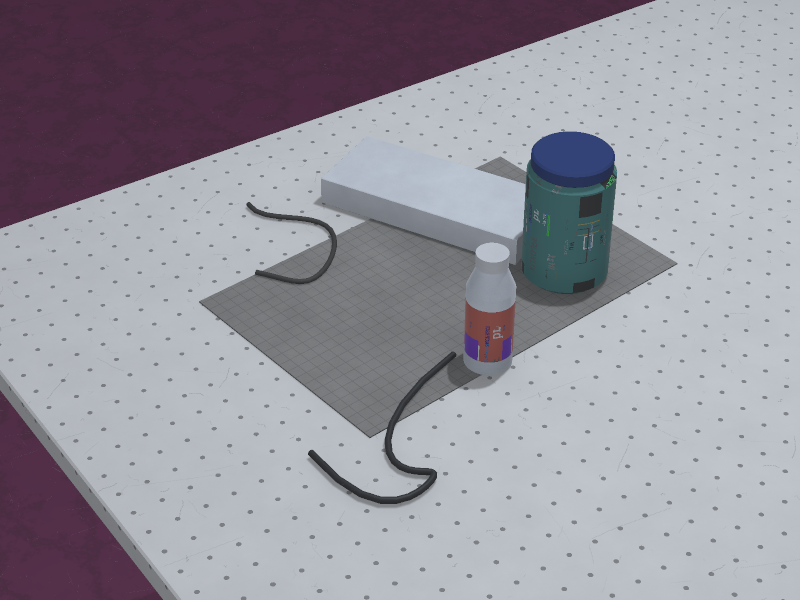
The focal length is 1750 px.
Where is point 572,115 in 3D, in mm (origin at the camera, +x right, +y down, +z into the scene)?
(194, -207, 1961)

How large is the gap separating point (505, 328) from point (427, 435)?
0.402 feet

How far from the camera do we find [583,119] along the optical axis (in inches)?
76.95

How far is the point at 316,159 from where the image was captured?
1887 millimetres

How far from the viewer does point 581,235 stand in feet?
5.401

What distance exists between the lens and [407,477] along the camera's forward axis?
1.491m

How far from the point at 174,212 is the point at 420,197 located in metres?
0.257

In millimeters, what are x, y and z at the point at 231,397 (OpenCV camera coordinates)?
(-152, 88, 1573)

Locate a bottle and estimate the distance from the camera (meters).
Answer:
(490, 312), 1.552 meters

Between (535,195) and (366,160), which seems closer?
(535,195)

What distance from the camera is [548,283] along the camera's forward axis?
1.685 metres

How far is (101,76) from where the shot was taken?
3.806 metres

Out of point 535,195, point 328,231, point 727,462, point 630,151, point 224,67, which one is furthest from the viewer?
point 224,67

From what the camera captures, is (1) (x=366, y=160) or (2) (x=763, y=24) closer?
(1) (x=366, y=160)

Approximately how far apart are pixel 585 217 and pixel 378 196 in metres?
0.242

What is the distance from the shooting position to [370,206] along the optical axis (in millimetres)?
1786

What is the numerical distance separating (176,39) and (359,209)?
88.47 inches

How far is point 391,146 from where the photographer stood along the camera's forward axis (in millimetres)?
1848
